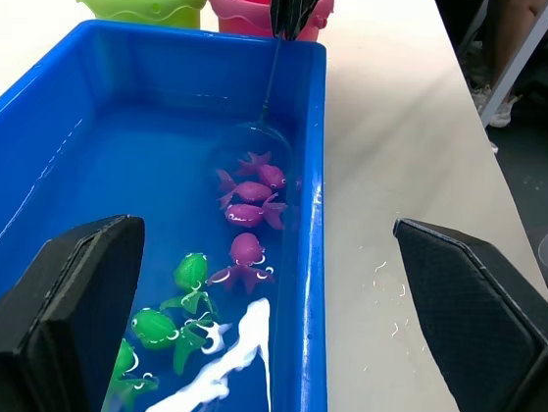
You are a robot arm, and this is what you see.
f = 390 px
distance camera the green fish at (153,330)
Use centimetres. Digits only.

17.6

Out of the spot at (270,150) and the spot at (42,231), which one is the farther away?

spot at (270,150)

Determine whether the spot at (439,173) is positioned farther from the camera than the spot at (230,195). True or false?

True

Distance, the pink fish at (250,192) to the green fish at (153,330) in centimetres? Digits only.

10.4

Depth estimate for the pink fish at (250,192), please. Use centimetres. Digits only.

24.7

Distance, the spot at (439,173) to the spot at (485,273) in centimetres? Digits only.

27.6

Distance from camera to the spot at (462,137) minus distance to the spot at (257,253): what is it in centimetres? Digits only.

14.2

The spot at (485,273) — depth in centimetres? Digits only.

6.9

